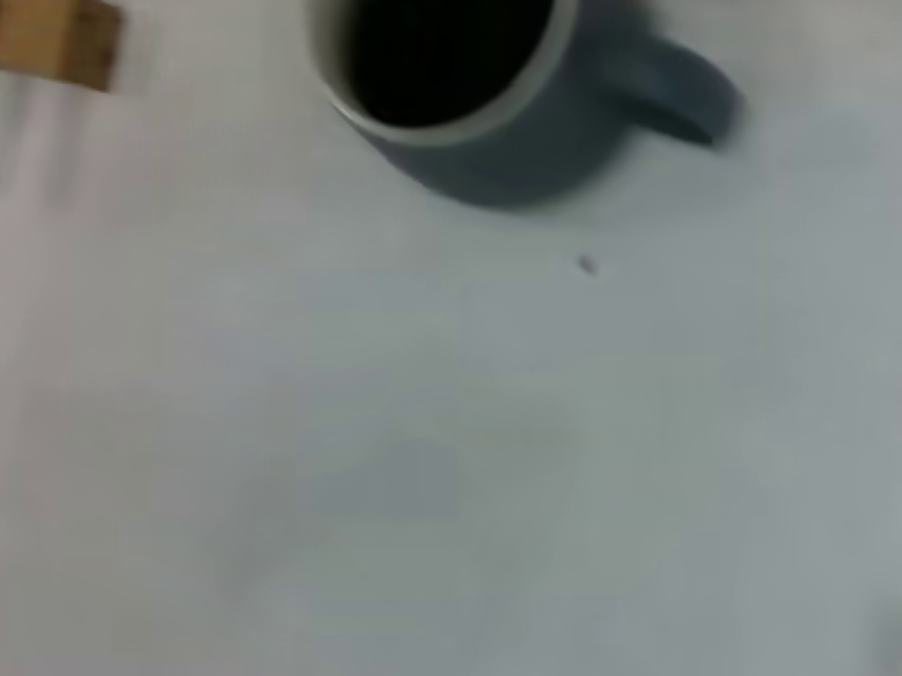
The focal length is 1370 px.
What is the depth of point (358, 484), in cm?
49.7
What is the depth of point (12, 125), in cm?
53.2
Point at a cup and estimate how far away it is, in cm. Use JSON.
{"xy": [496, 62], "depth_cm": 47.3}
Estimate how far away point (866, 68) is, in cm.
45.1
